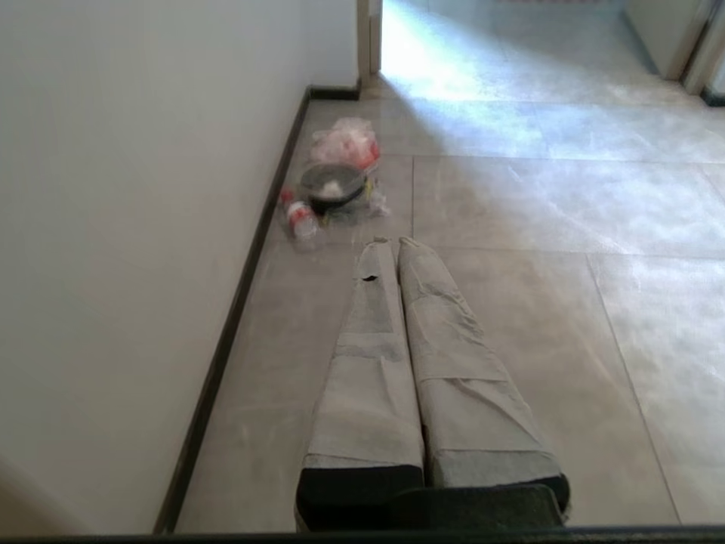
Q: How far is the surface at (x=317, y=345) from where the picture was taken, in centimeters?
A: It's 99.0 cm away.
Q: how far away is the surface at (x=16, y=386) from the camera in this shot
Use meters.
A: It's 0.428 m away.
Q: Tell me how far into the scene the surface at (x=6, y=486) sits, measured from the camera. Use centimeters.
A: I'd estimate 42.1 cm.
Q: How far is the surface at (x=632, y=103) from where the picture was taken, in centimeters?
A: It's about 173.2 cm away.
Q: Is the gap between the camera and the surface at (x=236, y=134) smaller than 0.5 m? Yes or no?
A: no
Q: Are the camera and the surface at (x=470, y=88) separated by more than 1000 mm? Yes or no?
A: yes
